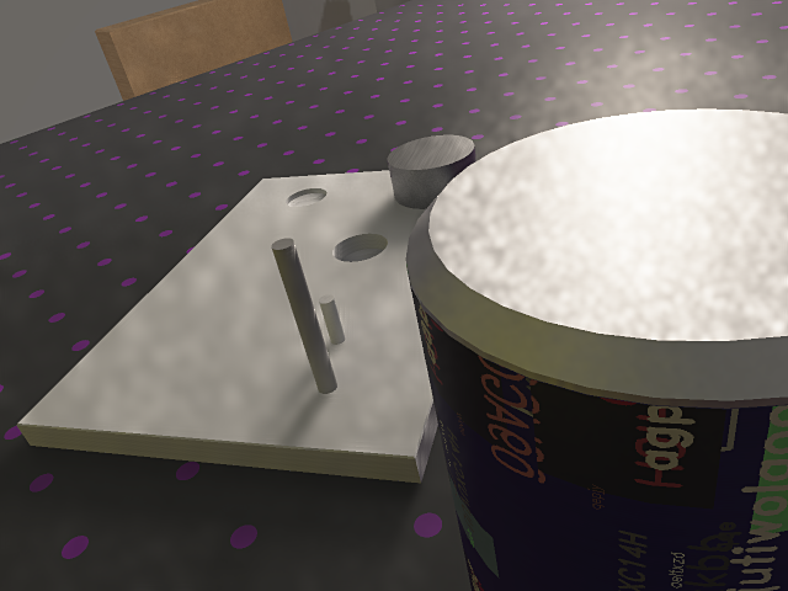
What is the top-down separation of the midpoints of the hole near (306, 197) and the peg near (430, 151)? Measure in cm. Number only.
7.7
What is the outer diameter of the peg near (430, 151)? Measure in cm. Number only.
4.6
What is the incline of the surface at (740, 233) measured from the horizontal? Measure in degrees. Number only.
0
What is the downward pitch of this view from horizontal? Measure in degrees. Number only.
32
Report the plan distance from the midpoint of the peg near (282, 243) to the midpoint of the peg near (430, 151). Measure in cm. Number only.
15.7
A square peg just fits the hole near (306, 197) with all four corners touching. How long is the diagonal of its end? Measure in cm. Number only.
2.4
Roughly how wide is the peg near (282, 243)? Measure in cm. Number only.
0.7
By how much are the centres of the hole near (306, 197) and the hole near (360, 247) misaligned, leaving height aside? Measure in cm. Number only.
7.9
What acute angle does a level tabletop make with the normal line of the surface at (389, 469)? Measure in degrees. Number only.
0
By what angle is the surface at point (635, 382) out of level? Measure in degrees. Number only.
45
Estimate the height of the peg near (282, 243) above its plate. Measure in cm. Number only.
5.7
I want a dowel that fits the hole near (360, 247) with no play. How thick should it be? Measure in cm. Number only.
2.7
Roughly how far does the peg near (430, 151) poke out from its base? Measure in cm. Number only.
2.1
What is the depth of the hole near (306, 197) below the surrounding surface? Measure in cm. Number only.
0.3
